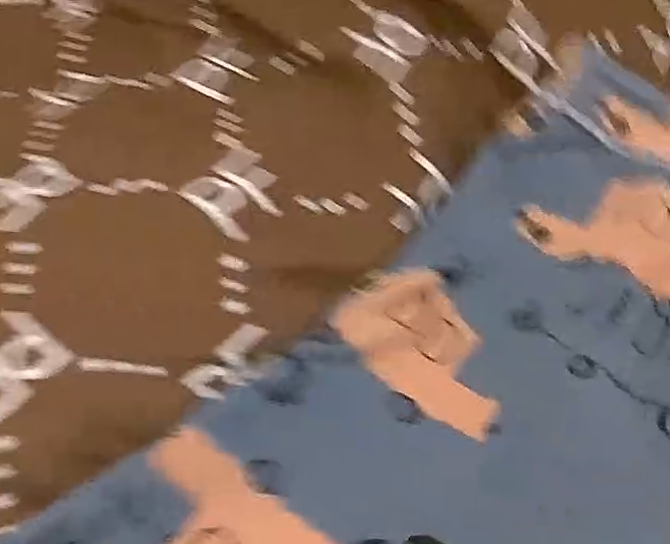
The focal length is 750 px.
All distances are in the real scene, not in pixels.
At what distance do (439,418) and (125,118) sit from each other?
0.541ft

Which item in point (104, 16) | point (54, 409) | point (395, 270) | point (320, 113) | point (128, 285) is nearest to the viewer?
point (54, 409)

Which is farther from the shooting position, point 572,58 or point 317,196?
point 572,58

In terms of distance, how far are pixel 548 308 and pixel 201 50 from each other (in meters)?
0.176

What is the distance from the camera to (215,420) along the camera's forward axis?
21.5 cm

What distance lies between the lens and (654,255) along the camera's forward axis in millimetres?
258

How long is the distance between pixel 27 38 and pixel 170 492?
0.241m

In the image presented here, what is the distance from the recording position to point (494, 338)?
0.243m

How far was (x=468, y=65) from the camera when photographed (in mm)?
293

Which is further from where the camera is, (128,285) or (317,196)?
(317,196)

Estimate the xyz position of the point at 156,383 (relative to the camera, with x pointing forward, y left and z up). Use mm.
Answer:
(215, 53, -33)

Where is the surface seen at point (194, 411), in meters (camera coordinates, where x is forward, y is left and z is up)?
(0.215, 0.041, -0.041)

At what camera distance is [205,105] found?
0.942 feet

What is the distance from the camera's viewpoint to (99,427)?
203 millimetres

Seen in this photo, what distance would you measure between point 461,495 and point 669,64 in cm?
21.5

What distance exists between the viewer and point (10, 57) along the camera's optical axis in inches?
12.56

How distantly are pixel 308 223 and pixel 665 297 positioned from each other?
5.15 inches

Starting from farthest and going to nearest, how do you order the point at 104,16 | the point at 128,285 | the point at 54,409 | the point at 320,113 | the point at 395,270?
1. the point at 104,16
2. the point at 320,113
3. the point at 395,270
4. the point at 128,285
5. the point at 54,409

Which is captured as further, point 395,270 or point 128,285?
point 395,270

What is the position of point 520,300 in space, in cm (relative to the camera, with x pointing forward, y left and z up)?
(25.1, -6.4, -0.9)

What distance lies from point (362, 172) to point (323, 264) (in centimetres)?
4.1

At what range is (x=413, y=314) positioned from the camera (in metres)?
0.245

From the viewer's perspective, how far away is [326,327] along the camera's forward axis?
9.55 inches
